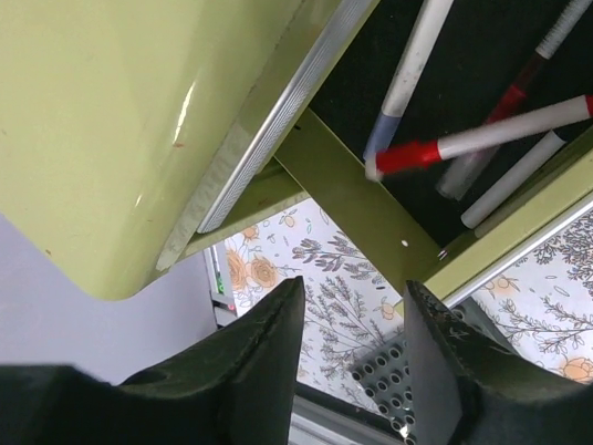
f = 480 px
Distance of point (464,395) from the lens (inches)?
2.4 in, roughly.
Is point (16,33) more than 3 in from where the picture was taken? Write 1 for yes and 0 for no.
1
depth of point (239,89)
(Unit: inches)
4.6 in, roughly.
